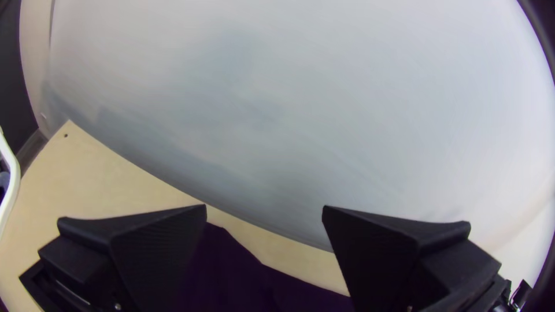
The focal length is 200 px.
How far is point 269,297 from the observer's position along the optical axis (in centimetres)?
22.5

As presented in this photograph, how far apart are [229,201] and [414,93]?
442mm

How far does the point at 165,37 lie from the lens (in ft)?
0.752

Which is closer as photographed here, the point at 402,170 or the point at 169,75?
the point at 169,75

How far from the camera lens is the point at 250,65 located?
0.248 m

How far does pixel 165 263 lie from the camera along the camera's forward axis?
0.064 metres

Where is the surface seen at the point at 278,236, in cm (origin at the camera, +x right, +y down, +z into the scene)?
(2.3, 11.8, 28.9)

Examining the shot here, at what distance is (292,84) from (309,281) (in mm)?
295

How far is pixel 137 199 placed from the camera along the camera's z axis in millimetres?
218

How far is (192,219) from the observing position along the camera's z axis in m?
0.090

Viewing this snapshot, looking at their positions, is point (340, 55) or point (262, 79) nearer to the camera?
point (340, 55)

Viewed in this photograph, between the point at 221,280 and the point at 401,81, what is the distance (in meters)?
0.356

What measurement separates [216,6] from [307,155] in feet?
0.896

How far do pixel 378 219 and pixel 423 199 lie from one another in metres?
0.448

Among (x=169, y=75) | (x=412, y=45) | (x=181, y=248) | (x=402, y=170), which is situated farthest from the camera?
(x=402, y=170)

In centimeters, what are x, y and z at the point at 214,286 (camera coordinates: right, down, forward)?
(-6.0, 15.7, 20.5)

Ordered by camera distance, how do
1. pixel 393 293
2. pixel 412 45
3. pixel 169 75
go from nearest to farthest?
pixel 393 293
pixel 412 45
pixel 169 75

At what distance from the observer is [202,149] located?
372mm

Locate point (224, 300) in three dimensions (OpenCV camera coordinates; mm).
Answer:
(-49, 175, 199)

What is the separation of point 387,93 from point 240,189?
1.120 feet

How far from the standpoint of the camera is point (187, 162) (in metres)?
0.400

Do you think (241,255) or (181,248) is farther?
(241,255)

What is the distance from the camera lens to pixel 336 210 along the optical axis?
0.093 metres
